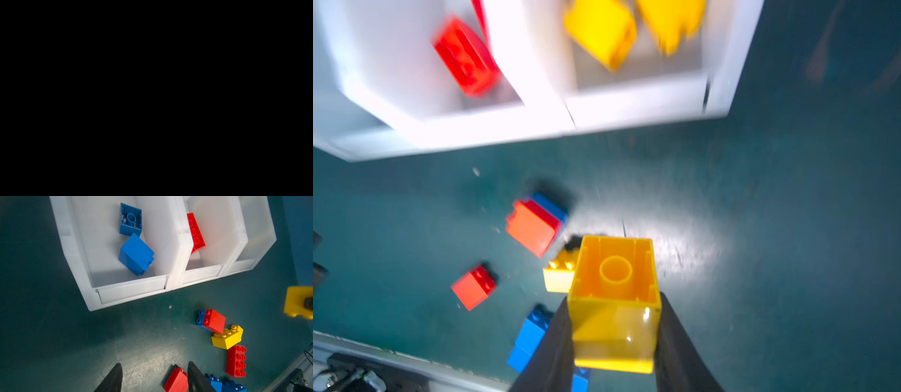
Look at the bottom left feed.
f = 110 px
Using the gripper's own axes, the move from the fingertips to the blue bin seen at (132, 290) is 2.7 centimetres left, 3.4 centimetres up and 6.9 centimetres forward.
